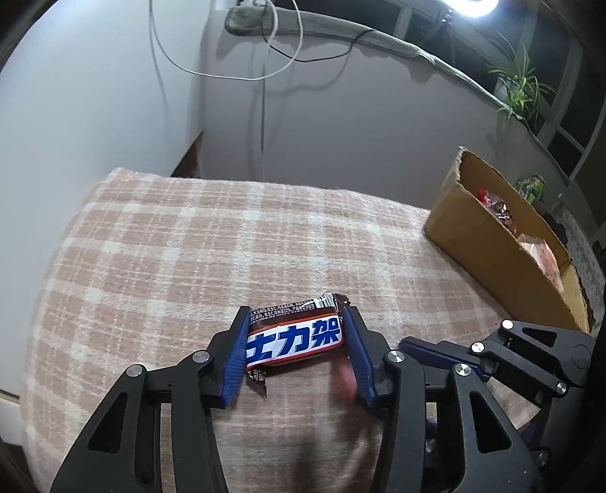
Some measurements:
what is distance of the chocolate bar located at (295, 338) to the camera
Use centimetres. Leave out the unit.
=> 9.9
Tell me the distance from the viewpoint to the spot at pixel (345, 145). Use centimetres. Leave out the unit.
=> 55.0
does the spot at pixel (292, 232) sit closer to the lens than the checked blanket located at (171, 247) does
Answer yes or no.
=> No.
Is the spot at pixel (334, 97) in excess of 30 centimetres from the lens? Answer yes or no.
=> Yes.
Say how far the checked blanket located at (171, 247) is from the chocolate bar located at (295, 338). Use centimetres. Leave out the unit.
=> 9.9
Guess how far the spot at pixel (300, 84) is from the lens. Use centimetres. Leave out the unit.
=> 42.6
